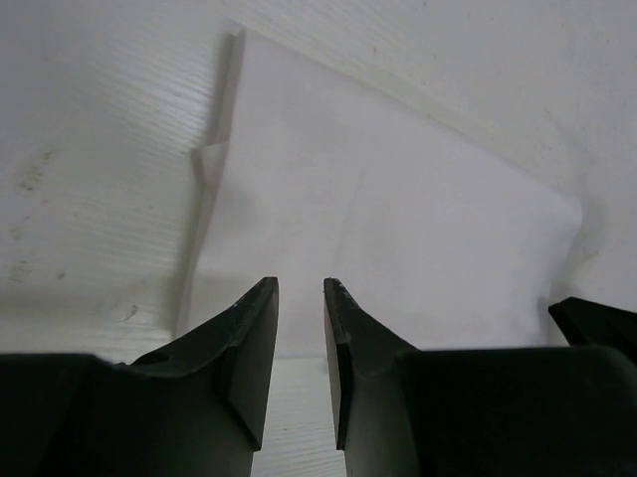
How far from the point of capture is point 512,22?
0.922 ft

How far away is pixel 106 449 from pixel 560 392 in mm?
42

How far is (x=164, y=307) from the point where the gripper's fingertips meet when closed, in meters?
0.067

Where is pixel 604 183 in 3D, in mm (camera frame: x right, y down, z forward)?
(327, -68, 428)

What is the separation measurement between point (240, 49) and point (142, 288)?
0.376 feet

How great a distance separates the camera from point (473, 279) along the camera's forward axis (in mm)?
311

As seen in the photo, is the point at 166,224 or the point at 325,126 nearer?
the point at 166,224

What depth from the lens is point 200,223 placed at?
176mm

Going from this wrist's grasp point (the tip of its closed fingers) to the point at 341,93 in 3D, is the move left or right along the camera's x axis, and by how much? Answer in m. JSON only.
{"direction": "right", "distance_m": 0.021}

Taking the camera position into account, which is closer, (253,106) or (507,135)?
(253,106)

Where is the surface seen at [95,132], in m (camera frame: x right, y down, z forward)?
(-0.083, -0.043, 0.147)

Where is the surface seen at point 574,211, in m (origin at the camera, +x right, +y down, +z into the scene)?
(0.272, -0.034, 0.396)

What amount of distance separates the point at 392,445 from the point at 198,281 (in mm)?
149

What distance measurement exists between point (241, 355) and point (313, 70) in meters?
0.158

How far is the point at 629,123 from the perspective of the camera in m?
0.437

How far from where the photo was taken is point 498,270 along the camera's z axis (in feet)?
1.083

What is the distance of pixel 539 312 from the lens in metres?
0.392

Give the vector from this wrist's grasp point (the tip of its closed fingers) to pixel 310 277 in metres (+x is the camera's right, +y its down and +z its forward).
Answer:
(0.004, 0.002, 0.068)

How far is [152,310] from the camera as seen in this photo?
171 mm

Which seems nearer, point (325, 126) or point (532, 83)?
point (325, 126)

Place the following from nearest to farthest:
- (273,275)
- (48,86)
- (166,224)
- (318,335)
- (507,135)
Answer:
(48,86) → (166,224) → (273,275) → (318,335) → (507,135)

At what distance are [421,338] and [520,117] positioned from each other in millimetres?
193

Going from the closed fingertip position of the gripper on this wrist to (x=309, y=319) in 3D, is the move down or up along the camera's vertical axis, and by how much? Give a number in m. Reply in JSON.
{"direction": "down", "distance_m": 0.027}

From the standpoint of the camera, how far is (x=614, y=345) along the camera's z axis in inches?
12.83

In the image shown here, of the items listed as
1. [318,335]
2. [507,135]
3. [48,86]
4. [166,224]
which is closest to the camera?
[48,86]

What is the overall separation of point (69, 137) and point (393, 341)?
13.7 cm

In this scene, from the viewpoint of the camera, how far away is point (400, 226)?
252 mm
